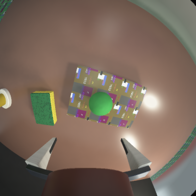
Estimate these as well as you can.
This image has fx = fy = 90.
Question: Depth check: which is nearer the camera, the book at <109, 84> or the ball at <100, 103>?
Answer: The ball.

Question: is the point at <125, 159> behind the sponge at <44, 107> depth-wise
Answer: Yes.

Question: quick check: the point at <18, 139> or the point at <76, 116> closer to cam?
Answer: The point at <76, 116>.

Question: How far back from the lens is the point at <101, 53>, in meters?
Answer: Roughly 0.232 m.

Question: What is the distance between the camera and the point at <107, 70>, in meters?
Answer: Roughly 0.247 m.

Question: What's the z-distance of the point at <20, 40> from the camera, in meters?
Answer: Roughly 0.182 m.

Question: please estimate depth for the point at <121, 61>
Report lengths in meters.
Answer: Roughly 0.243 m.

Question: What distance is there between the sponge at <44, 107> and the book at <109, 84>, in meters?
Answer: Roughly 0.200 m.

